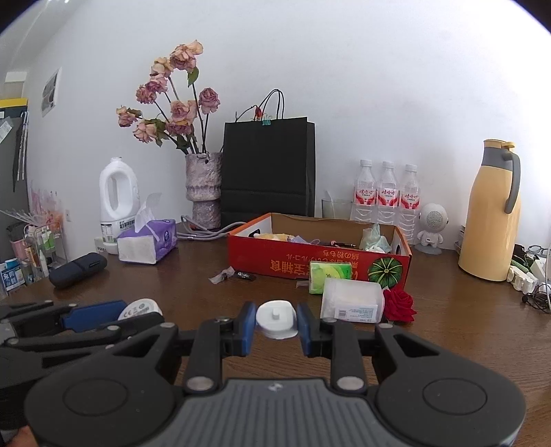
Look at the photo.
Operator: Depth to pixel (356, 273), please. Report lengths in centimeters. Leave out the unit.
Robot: 41
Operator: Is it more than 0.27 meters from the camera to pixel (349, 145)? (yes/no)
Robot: yes
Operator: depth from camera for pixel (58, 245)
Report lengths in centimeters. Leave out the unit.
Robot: 145
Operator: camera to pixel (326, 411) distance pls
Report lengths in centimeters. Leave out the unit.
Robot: 5
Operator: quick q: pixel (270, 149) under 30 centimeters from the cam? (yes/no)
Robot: no
